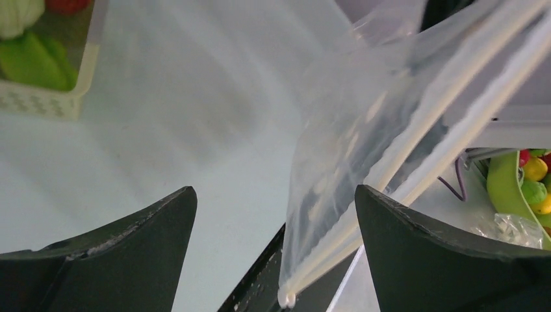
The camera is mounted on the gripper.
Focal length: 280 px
### What distance is the basket at (25, 99) from the robot's fingertips?
A: 181 mm B: 266 mm C: 123 mm D: 390 mm
B: 266 mm

